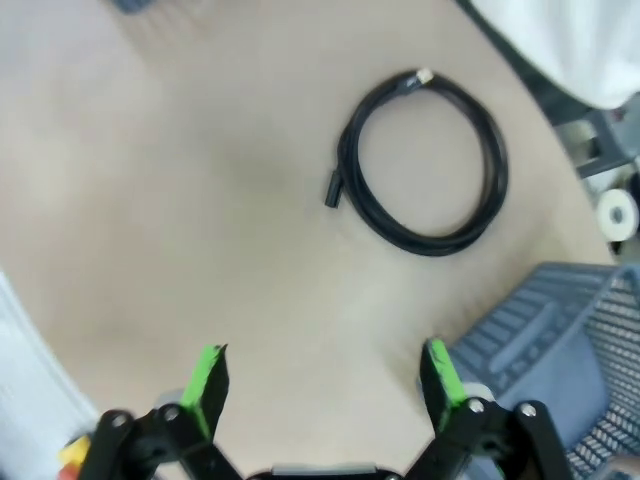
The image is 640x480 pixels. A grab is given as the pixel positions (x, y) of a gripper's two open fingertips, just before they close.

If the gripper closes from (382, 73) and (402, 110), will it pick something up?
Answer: Yes

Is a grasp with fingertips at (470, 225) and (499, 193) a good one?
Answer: No

